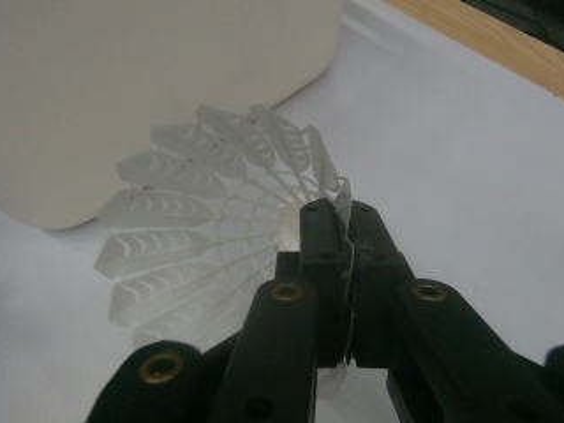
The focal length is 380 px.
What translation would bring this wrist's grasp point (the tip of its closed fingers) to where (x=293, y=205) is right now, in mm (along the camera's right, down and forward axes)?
(-8, -9, 52)

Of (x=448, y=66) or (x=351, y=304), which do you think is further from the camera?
(x=448, y=66)

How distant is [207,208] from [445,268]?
141 millimetres

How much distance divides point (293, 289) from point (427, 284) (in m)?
0.026

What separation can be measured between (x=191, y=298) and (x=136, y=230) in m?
0.035

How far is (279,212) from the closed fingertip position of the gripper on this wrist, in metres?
0.055

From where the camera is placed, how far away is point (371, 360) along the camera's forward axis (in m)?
0.079

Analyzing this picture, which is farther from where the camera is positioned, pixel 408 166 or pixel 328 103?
pixel 328 103

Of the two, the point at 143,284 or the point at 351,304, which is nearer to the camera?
the point at 351,304

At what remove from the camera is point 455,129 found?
27.3cm

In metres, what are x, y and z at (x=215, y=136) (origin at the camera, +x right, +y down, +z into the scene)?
(-0.029, -0.033, 0.169)

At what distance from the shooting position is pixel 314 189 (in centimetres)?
16.9

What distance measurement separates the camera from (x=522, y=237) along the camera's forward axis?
0.229 meters

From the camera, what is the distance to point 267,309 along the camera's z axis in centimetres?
6.9

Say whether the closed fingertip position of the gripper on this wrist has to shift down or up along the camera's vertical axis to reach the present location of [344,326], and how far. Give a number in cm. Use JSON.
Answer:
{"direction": "down", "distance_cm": 1.8}

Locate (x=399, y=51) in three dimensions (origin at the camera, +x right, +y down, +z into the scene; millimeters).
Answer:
(98, -134, 316)

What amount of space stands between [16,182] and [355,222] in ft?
0.509

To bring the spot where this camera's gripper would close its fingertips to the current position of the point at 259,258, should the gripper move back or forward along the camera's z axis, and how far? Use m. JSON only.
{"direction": "forward", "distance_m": 0.050}

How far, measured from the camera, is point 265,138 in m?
0.170

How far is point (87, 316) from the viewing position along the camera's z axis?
20.0 centimetres

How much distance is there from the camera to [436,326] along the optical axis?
6.2 cm

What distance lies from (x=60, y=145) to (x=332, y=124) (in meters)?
0.171

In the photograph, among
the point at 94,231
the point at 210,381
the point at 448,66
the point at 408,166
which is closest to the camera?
the point at 210,381

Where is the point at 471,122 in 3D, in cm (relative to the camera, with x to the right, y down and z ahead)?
(14.0, -6.6, 27.7)

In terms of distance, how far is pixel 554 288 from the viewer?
21.2 cm

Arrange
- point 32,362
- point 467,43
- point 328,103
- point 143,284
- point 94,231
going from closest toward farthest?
point 143,284, point 32,362, point 94,231, point 328,103, point 467,43

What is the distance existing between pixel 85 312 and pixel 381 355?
0.571ft
